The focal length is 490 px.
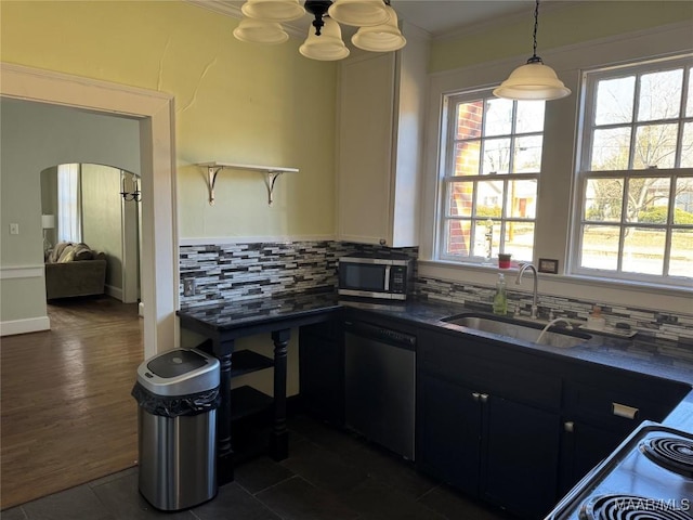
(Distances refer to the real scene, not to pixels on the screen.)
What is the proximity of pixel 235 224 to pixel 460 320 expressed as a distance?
1525mm

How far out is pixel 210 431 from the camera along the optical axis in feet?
8.02

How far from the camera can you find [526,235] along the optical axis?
9.77ft

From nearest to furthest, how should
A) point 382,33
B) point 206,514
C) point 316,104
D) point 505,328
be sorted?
1. point 382,33
2. point 206,514
3. point 505,328
4. point 316,104

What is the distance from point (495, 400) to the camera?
7.78ft

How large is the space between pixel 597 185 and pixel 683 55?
0.71 metres

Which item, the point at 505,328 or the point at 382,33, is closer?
the point at 382,33

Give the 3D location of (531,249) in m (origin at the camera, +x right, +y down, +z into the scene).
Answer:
(1.12, -0.06, 2.96)

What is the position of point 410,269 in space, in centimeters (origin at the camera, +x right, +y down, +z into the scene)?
(45, 6, 338)

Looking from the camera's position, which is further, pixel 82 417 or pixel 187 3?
pixel 82 417

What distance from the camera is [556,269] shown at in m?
2.79

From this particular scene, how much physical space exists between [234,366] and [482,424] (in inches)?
56.2

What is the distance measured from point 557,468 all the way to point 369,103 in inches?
95.2

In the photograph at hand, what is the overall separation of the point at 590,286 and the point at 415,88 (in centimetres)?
165

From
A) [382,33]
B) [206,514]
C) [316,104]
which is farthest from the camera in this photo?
[316,104]

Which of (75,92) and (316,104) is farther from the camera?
(316,104)

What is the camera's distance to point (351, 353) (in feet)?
10.2

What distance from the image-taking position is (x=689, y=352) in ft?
7.32

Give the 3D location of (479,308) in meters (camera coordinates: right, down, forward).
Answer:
(0.84, 0.31, 3.10)

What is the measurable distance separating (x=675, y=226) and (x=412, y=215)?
4.94 ft

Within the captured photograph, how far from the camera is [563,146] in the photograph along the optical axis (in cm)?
274

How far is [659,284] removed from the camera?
2.46 meters

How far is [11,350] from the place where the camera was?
481 centimetres
